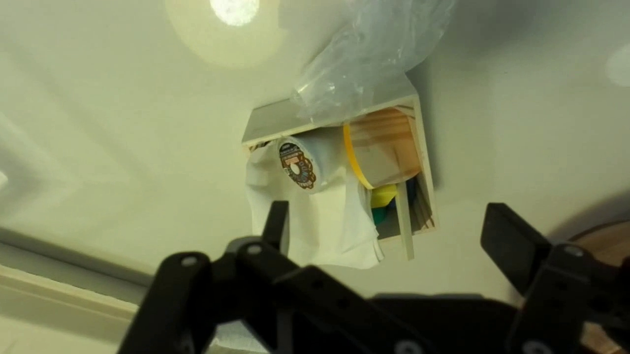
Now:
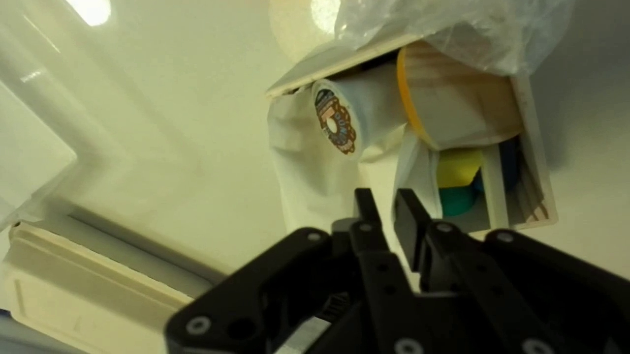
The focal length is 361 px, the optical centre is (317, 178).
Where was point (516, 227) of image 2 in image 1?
[414, 233]
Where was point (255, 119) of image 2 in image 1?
[212, 149]
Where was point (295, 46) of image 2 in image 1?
[253, 96]
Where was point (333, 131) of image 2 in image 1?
[296, 172]
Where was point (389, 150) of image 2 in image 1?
[331, 181]
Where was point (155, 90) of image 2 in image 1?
[112, 122]
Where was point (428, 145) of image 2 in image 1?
[365, 186]
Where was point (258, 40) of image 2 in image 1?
[221, 88]
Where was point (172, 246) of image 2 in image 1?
[114, 260]
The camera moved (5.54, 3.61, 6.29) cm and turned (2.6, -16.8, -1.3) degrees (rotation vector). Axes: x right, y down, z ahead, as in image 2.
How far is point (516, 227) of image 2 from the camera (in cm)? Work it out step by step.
Match in image 1: (414, 233)
Lens distortion: small
With the camera's turn undone = (414, 233) rotated by (-2.6, 16.8, 1.3) degrees = (541, 263)
Disparity in y = 263 - 227 = 36 px
Pixels from centre = 263 - 178 = 85 px
Depth = (focal length · move down - pixels from centre · move ahead) / disparity = (361 · 3.61 - 85 · 6.29) / 36 = (1303.21 - 534.65) / 36 = 768.56 / 36 = 21.3 cm
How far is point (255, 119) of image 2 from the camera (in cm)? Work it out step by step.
Match in image 1: (212, 149)
Lens distortion: small
With the camera's turn undone = (212, 149) rotated by (-2.6, 16.8, 1.3) degrees = (321, 165)
Disparity in x = 321 - 255 = 66 px
Pixels from centre = 321 - 317 = 4 px
Depth = (focal length · move right - pixels from centre · move ahead) / disparity = (361 · 5.54 - 4 · 6.29) / 66 = (1999.94 - 25.16) / 66 = 1974.78 / 66 = 29.9 cm
